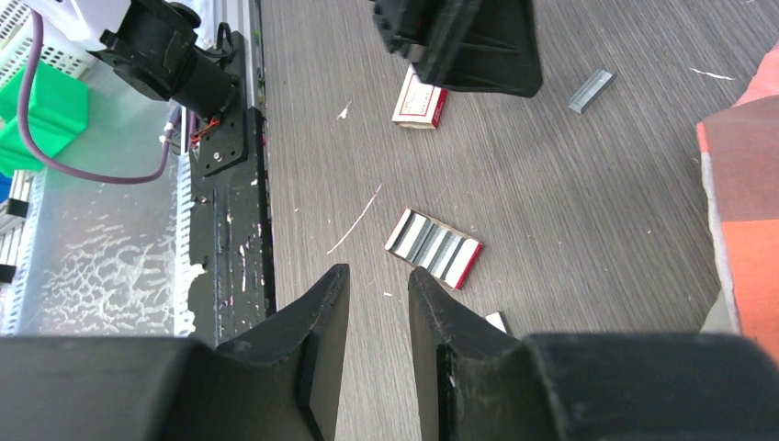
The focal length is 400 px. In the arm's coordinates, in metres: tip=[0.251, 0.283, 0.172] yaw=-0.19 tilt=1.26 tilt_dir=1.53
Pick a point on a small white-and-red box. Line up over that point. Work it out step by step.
Small white-and-red box: at (423, 96)
Spot straight below the gripper: (472, 320)
Error right in the picture ~ -0.025 m
Error up in the picture ~ 0.191 m
Picture right, in the arm's axes = (cos(yaw), sin(yaw)) = (cos(-0.19), sin(-0.19)) = (0.982, -0.189)
Picture up, in the arm's axes = (-sin(yaw), cos(yaw)) = (0.189, 0.982)
Move = error right * picture right + error up * picture up = -0.025 * (0.982, -0.189) + 0.191 * (0.189, 0.982) = (0.012, 0.192) m
Goal = tip + move = (0.251, 0.283) + (0.012, 0.192) = (0.263, 0.475) m
Length of the move = sqrt(0.012**2 + 0.192**2) = 0.192 m
Lined up before moving (within 0.02 m)? 0.192 >= 0.02, so no
